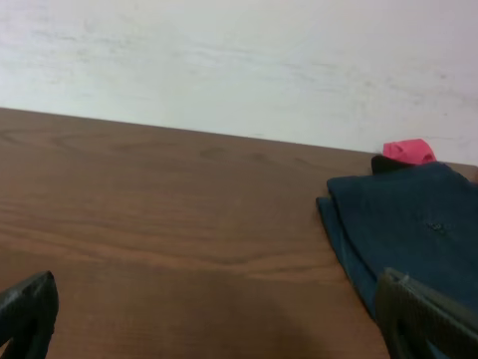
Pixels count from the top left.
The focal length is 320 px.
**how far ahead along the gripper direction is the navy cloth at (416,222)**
Something like 253 millimetres.

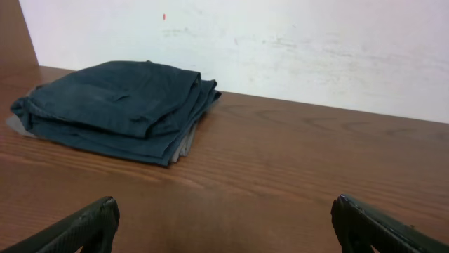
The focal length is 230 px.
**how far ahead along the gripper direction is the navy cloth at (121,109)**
Something like 260 millimetres.

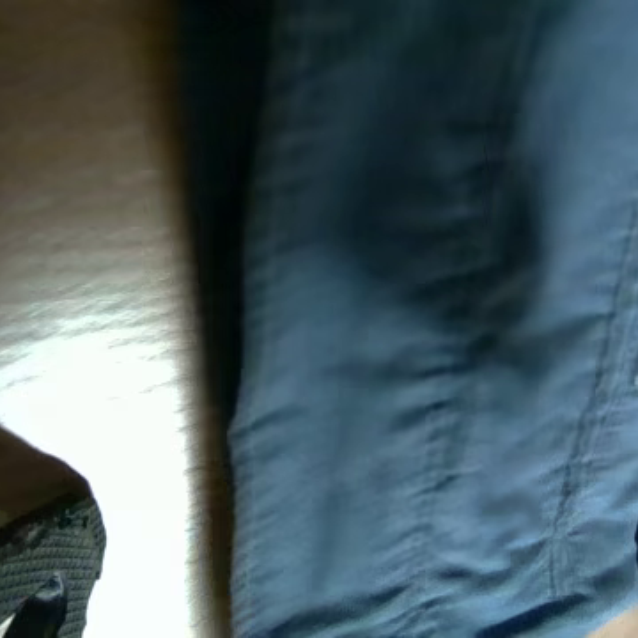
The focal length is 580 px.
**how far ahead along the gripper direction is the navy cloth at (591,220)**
Something like 72 millimetres.

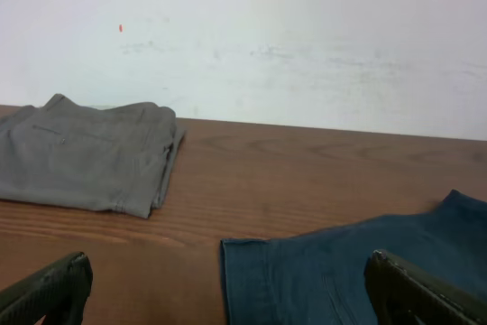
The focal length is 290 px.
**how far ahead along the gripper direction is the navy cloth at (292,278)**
Something like 140 millimetres.

